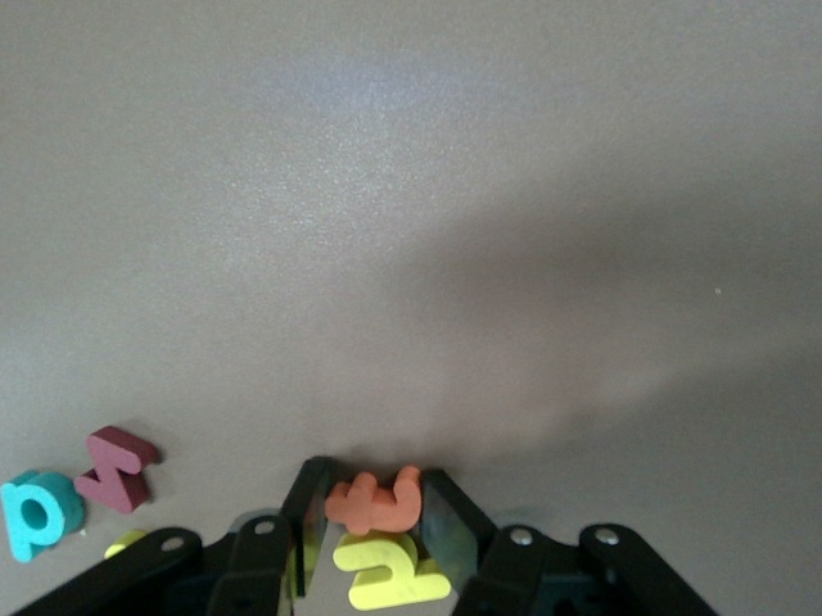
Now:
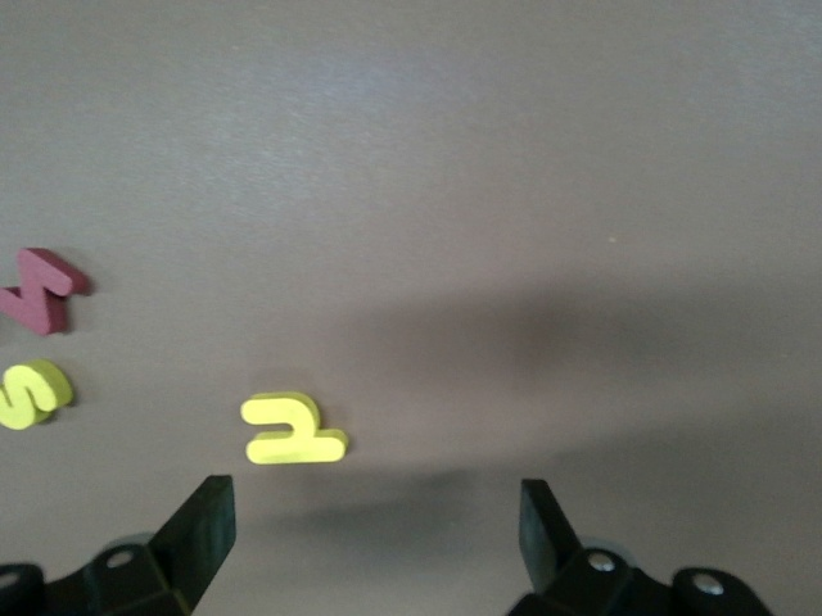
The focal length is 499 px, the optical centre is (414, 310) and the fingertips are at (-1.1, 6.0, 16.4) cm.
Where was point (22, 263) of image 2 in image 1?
[91, 449]
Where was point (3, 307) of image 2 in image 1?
[86, 493]
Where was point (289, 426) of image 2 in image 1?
[387, 568]
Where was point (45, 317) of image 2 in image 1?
[126, 497]
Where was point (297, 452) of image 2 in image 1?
[399, 592]
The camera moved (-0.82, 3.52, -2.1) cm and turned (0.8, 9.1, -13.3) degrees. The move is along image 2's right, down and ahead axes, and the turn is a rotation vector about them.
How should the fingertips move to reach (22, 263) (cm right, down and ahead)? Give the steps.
Match in image 1: (91, 449)
Lens distortion: small
Without the rotation = (91, 449) rotated by (-0.8, -9.1, 13.3) degrees = (-65, 377)
Parallax in y = 377 - 263 = 114 px
Pixels from centre = 377 - 310 = 67 px
Depth = (focal length * move down - pixels from centre * move ahead) / parallax = (499 * 3.52 - 67 * (-2.1)) / 114 = (1756.48 - (-140.7)) / 114 = 1897.18 / 114 = 16.6 cm
Right of the camera ≈ -13.2 cm
Down from the camera ≈ -1.6 cm
Offset = (right, down, depth) - fingertips = (-13.2, -1.6, 16.6) - (-1.1, 6.0, 16.4) = (-12.1, -7.6, 0.2) cm
Between the fingers? no
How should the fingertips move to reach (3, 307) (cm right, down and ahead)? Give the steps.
Match in image 1: (86, 493)
Lens distortion: small
Without the rotation = (86, 493) rotated by (-0.8, -9.1, 13.3) degrees = (-85, 425)
Parallax in y = 425 - 307 = 118 px
Pixels from centre = 425 - 310 = 115 px
Depth = (focal length * move down - pixels from centre * move ahead) / parallax = (499 * 3.52 - 115 * (-2.1)) / 118 = (1756.48 - (-241.5)) / 118 = 1997.98 / 118 = 16.9 cm
Right of the camera ≈ -14.1 cm
Down from the camera ≈ -0.1 cm
Offset = (right, down, depth) - fingertips = (-14.1, -0.1, 16.9) - (-1.1, 6.0, 16.4) = (-13.0, -6.1, 0.5) cm
Between the fingers? no
